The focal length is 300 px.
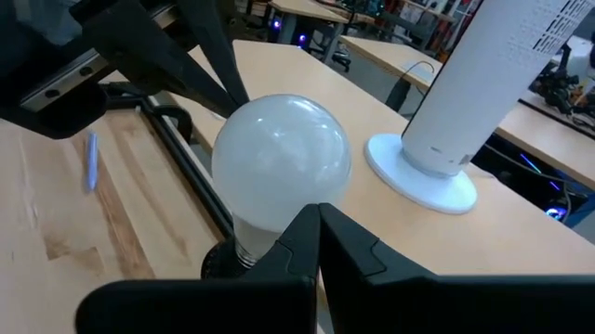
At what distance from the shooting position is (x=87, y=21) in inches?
5.40

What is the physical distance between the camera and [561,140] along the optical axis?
1423 millimetres

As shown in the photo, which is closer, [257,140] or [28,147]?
[257,140]

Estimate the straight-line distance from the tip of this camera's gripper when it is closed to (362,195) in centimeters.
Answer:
53.1

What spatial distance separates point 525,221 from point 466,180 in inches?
6.83

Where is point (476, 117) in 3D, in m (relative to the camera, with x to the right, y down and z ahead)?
(0.363, -0.097, 0.609)

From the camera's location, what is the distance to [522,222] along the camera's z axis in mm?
741

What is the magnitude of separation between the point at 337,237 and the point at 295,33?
297.6cm

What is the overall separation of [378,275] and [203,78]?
0.424 ft

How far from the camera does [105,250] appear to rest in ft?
1.206

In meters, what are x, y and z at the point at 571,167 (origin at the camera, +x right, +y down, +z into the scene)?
(1.027, 0.006, 1.129)

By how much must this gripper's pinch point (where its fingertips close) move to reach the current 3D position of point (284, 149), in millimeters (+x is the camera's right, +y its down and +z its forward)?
(-15, -25, 20)

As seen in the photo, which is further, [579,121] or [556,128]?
[579,121]

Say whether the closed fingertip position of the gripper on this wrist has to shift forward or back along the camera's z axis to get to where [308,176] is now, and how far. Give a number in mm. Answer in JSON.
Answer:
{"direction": "forward", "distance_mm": 20}

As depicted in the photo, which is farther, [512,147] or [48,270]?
[512,147]

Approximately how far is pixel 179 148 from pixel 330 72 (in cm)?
84.9

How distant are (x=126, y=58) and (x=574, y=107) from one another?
105.87 inches

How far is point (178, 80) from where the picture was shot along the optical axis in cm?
15.5

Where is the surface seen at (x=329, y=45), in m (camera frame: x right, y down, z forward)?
(0.352, -1.233, 3.136)

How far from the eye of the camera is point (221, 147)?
13.8 cm

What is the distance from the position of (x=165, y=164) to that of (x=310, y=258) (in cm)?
50.2

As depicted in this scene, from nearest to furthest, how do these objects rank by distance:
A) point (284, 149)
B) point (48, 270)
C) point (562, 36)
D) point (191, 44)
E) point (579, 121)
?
1. point (284, 149)
2. point (191, 44)
3. point (48, 270)
4. point (562, 36)
5. point (579, 121)

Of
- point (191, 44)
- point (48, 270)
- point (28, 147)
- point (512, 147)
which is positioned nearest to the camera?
point (191, 44)

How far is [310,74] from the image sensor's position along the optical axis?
1131 millimetres

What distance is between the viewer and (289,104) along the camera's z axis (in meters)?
0.141

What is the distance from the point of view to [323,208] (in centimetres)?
10.2

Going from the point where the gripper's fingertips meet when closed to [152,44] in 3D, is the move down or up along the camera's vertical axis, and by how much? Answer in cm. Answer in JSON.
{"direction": "up", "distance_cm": 7.8}
